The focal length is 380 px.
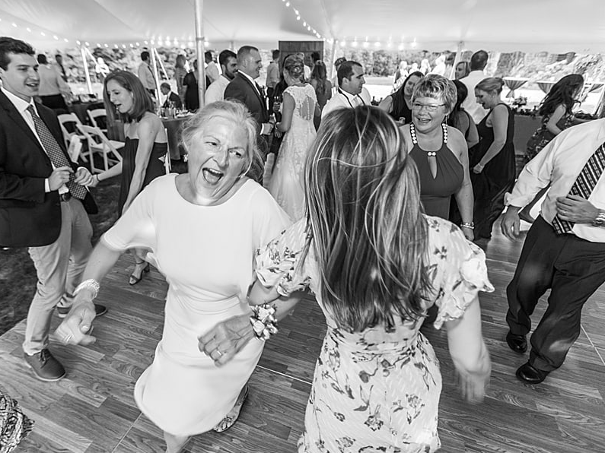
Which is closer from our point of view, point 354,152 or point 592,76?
point 354,152

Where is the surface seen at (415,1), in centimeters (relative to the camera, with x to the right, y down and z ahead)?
(156, -316, 544)

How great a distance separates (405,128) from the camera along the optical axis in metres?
1.74

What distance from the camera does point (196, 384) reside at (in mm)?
1263

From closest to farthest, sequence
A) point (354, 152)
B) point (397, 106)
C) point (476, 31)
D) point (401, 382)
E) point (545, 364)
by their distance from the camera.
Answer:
1. point (354, 152)
2. point (401, 382)
3. point (545, 364)
4. point (397, 106)
5. point (476, 31)

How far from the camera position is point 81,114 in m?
5.23

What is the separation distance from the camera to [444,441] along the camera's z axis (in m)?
1.55

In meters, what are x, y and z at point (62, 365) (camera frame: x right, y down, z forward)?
(-1.11, 0.64, 1.72)

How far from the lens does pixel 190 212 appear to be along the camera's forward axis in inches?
43.8

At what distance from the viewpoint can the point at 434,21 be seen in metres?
5.95

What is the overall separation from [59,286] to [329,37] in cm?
683

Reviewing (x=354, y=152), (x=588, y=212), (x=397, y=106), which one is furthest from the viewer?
(x=397, y=106)

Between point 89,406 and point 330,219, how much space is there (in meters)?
1.45

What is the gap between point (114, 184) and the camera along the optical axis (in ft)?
14.6

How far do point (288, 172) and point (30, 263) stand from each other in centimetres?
210

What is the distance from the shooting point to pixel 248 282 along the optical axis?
1.18 meters

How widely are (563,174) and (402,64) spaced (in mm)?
3535

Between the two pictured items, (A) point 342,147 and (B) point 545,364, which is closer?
(A) point 342,147

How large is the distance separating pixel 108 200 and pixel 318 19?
5127 millimetres

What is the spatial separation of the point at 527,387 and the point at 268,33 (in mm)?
7350

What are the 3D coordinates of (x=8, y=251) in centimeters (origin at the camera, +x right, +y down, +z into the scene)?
(-228, 20, 285)

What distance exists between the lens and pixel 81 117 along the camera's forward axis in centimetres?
526
